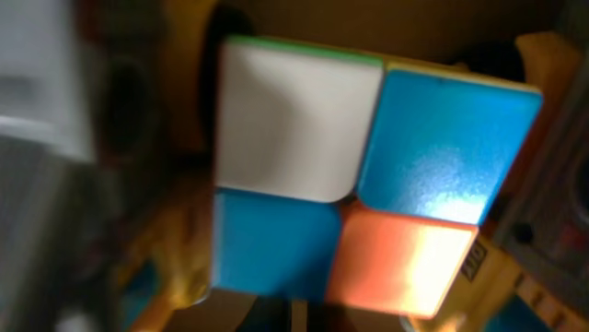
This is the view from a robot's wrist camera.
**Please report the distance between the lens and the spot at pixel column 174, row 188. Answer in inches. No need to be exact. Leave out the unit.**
3

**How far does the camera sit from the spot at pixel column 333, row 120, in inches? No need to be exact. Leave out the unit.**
2

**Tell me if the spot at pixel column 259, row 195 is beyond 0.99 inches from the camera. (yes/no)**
Yes

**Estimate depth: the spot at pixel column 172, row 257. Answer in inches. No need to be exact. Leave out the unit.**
3

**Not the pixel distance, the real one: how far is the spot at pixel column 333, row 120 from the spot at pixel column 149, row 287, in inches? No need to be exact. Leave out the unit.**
2

